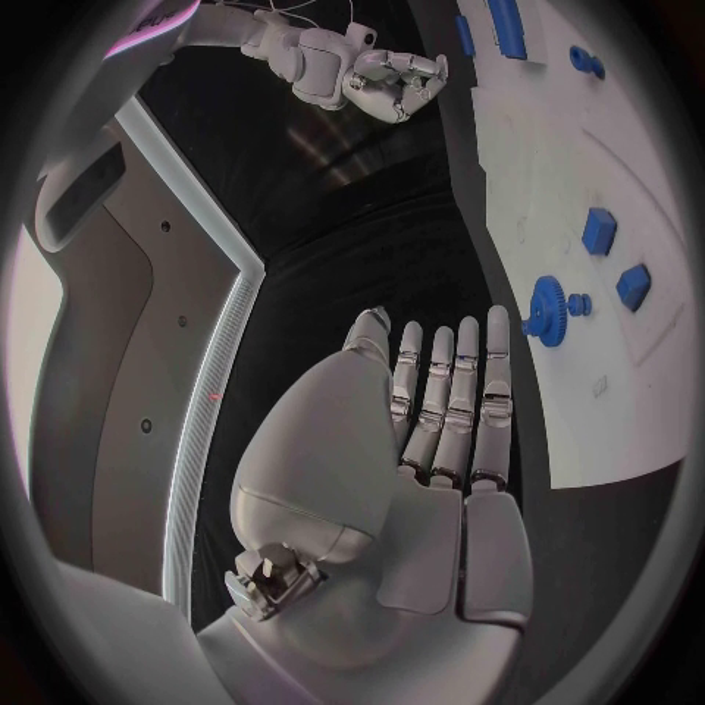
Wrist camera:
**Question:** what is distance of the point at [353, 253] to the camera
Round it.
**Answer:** 1.01 metres

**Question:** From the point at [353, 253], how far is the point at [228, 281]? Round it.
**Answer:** 0.98 metres

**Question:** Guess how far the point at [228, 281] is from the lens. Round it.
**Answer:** 1.27 metres

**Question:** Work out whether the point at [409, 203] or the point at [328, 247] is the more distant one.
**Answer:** the point at [328, 247]

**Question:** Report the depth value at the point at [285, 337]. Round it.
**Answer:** 1.07 metres

